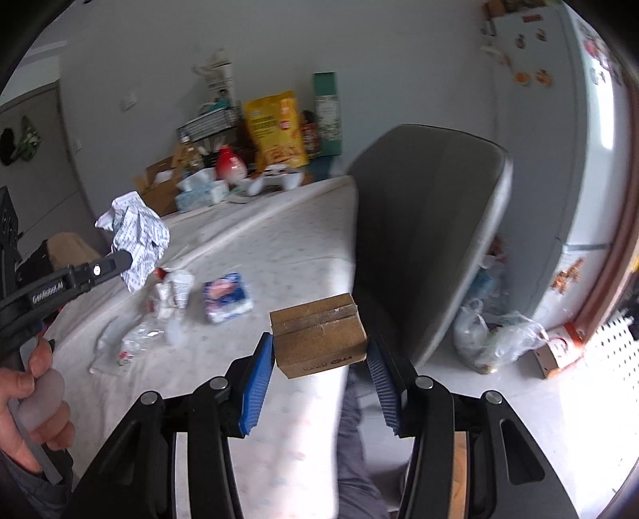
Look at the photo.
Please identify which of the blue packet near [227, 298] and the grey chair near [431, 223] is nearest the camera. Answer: the blue packet
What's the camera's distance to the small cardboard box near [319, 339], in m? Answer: approximately 0.116 m
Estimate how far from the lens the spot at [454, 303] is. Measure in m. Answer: approximately 0.310 m
